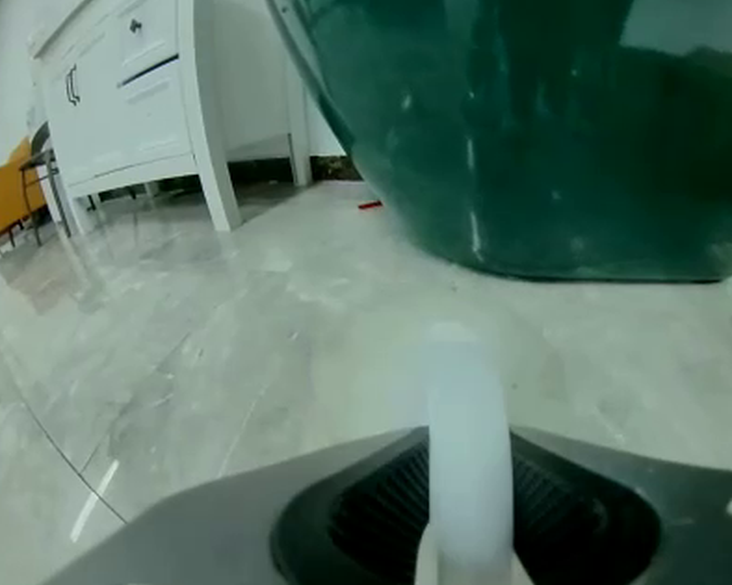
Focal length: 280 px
Say the depth of the bathtub seen at (545, 51). Answer: 16.7cm
What's the distance to the surface at (266, 234) from the camera position? Answer: 65.0cm
Tell me which of the surface at (430, 346) and the surface at (521, 52) is more distant from the lens. Answer: the surface at (430, 346)
The surface at (519, 253) — depth? Answer: 35.2cm
Find the depth of the surface at (640, 147). Answer: 18.7cm
Depth estimate for the surface at (446, 338), please. Answer: 30.2cm
